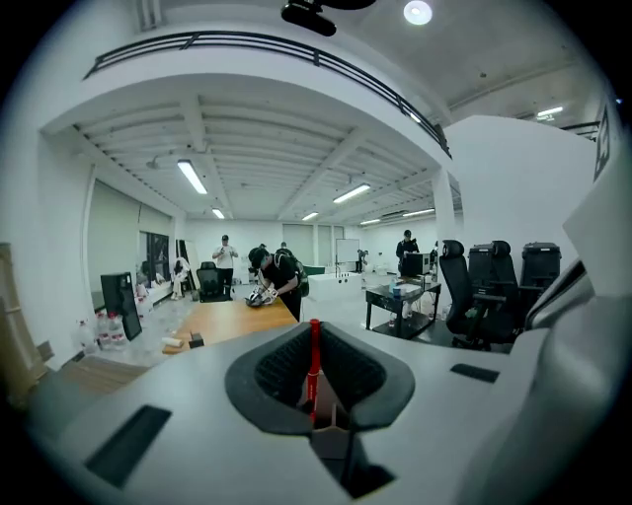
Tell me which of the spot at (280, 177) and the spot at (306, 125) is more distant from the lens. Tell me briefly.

The farther one is the spot at (280, 177).

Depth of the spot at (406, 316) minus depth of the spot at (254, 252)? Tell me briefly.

Depth difference is 0.25 meters.

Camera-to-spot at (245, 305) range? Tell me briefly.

Approximately 1.64 meters.

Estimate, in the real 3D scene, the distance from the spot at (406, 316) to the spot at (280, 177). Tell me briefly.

About 3.52 meters.

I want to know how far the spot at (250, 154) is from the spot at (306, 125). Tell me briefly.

approx 1.11 meters

